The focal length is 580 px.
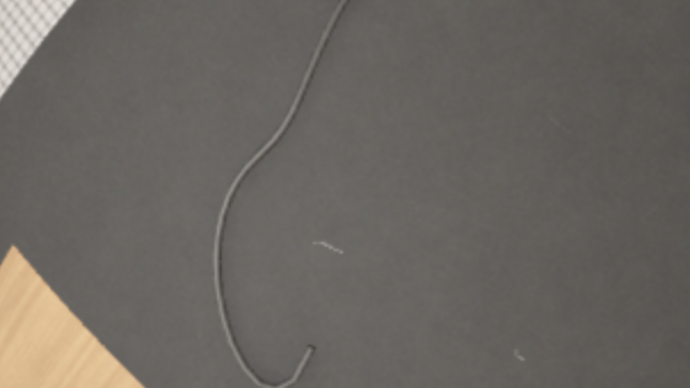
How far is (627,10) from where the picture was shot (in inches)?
12.03

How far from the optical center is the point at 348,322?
331 millimetres

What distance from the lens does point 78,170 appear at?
1.150 ft

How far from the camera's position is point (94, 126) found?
13.72 inches

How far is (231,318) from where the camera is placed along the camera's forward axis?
1.115 feet

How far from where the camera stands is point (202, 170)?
340mm

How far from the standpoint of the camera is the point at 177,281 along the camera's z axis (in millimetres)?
344
